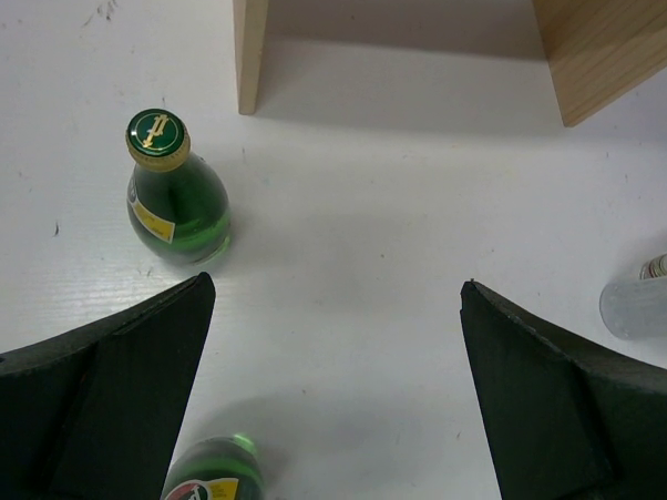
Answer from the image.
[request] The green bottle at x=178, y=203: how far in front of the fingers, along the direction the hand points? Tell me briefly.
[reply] Still 93 mm.
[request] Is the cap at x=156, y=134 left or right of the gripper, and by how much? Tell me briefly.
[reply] 87 mm to the left, approximately.
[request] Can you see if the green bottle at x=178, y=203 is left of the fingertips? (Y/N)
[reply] Y.
